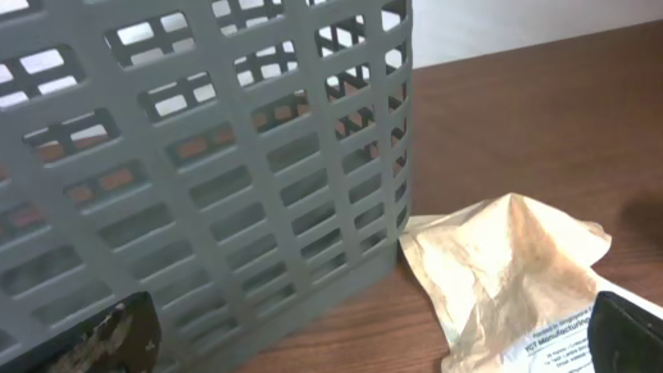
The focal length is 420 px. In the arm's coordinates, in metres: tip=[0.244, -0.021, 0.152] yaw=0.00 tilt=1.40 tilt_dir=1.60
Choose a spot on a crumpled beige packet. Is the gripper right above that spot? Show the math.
Crumpled beige packet: pixel (509, 278)
Spot straight below the gripper: below the picture
Gap right in the picture ≈ 0.060 m
Gap up in the picture ≈ 0.108 m
Picture right, in the arm's axes = (cos(yaw), sin(yaw)) = (cos(0.00), sin(0.00)) = (1.000, 0.000)
Picture up, in the arm's axes = (-sin(yaw), cos(yaw)) = (0.000, 1.000)
Move = gap right · picture right + gap up · picture up = 0.060 · (1.000, 0.000) + 0.108 · (0.000, 1.000) = (0.060, 0.108) m
New position = tip + move = (0.244, -0.021) + (0.060, 0.108) = (0.304, 0.087) m
Length of the move = √(0.060² + 0.108²) = 0.124 m
Lined up (within 0.02 m)? 0.124 ≥ 0.02, so no
